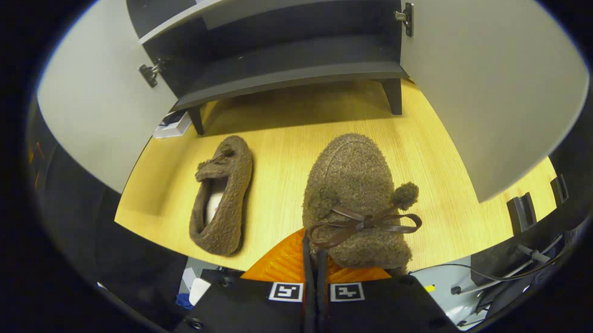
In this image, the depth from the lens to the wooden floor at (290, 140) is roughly 369 millimeters.
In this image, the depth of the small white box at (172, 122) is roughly 462 millimeters.
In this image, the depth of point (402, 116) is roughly 334 millimeters.
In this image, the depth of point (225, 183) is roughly 298 millimeters.
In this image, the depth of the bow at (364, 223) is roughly 103 millimeters.
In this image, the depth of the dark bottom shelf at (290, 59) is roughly 323 millimeters.
